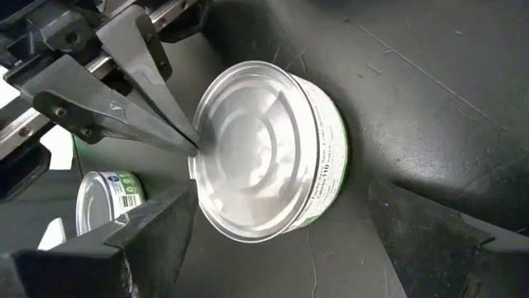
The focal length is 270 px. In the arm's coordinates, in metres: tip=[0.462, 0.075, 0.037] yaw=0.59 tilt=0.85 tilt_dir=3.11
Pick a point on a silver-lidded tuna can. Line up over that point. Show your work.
Silver-lidded tuna can: at (269, 165)
Where the gripper would land: (295, 194)
Offset right in the picture ≈ -0.013 m
Offset up in the picture ≈ 0.013 m
Picture right, in the arm's axes = (cos(yaw), sin(yaw)) = (cos(0.59), sin(0.59)) = (0.831, 0.556)
Picture up, in the arm's axes = (-sin(yaw), cos(yaw)) = (-0.556, 0.831)
Move = offset right × picture right + offset up × picture up = -0.013 × (0.831, 0.556) + 0.013 × (-0.556, 0.831) = (-0.018, 0.004) m
Target = tip + move = (0.462, 0.075) + (-0.018, 0.004) = (0.444, 0.079) m
Distance to move = √((-0.018)² + 0.004²) = 0.018 m
Lined up already (within 0.02 m)? 0.018 < 0.02, so yes
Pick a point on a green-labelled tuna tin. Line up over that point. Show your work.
Green-labelled tuna tin: at (111, 191)
Where the gripper would land: (295, 194)
Offset right in the picture ≈ -0.194 m
Offset up in the picture ≈ -0.007 m
Picture right, in the arm's axes = (cos(yaw), sin(yaw)) = (cos(0.59), sin(0.59)) = (0.831, 0.556)
Picture up, in the arm's axes = (-sin(yaw), cos(yaw)) = (-0.556, 0.831)
Move = offset right × picture right + offset up × picture up = -0.194 × (0.831, 0.556) + (-0.007) × (-0.556, 0.831) = (-0.157, -0.114) m
Target = tip + move = (0.462, 0.075) + (-0.157, -0.114) = (0.305, -0.039) m
Distance to move = √((-0.157)² + (-0.114)²) = 0.194 m
Lined up already (within 0.02 m)? 0.194 ≥ 0.02, so no
